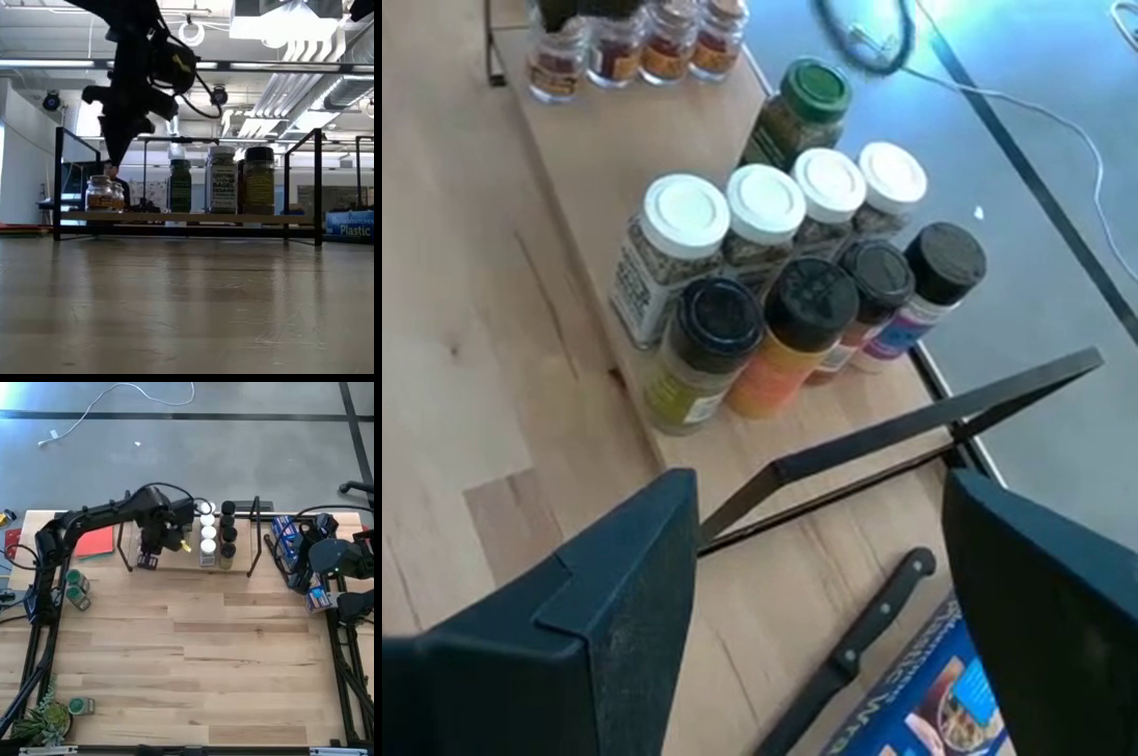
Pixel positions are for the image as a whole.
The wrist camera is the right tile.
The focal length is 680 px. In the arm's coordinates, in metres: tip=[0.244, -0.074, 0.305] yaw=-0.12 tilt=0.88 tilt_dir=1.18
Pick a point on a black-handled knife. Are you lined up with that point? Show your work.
Black-handled knife: at (864, 639)
Spot straight below the gripper: (601, 660)
Offset right in the image ≈ 0.159 m
Offset up in the image ≈ 0.017 m
Image right, in the arm's axes = (cos(yaw), sin(yaw)) = (cos(-0.12), sin(-0.12)) = (0.993, -0.120)
Image up, in the arm's axes = (-sin(yaw), cos(yaw)) = (0.120, 0.993)
Move = offset right × image right + offset up × image up = 0.159 × (0.993, -0.120) + 0.017 × (0.120, 0.993) = (0.160, -0.002) m
Target = tip + move = (0.244, -0.074) + (0.160, -0.002) = (0.404, -0.076) m
Length of the move = √(0.160² + (-0.002)²) = 0.160 m
Lined up (within 0.02 m)? 0.160 ≥ 0.02, so no
